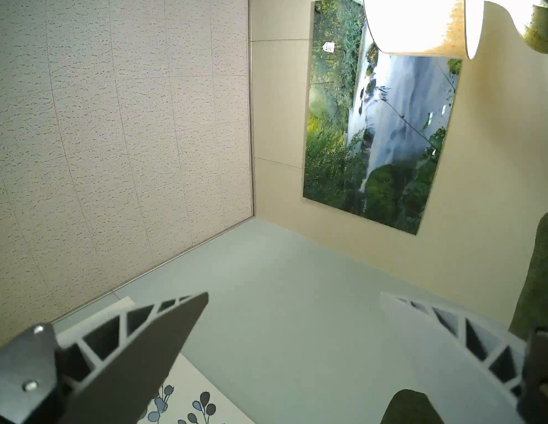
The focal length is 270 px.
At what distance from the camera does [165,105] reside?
147.3cm

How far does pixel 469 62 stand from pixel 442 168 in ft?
1.69

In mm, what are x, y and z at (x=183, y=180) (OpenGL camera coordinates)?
(-571, 201, -1709)

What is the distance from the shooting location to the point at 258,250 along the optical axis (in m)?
1.88

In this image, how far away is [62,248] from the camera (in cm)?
125.1

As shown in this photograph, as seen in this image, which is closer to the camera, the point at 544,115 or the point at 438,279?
the point at 544,115

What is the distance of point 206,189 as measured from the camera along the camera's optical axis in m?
1.86

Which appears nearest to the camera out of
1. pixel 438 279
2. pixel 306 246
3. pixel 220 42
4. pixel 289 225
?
pixel 438 279

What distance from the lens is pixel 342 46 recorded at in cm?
136.2

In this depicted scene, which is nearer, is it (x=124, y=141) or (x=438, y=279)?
(x=124, y=141)

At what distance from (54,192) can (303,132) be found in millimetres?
1406

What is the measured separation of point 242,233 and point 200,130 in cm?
80.6

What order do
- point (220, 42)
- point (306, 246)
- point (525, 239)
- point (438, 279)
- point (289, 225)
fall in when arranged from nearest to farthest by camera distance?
point (525, 239) → point (438, 279) → point (220, 42) → point (306, 246) → point (289, 225)

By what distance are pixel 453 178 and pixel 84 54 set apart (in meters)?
1.84

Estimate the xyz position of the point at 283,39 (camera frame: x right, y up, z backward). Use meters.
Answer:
(0.050, 1.056, -1.577)

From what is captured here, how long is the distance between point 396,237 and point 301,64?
1184 mm

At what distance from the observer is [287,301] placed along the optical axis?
1448 millimetres

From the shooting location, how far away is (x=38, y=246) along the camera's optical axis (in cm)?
115.4

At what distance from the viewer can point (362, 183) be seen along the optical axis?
1.58m

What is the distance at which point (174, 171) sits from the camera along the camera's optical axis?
1641mm

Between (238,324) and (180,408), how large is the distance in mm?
467

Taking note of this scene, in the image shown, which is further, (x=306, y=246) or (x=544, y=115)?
(x=306, y=246)

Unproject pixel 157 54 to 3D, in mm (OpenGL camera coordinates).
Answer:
(-612, 824, -1335)
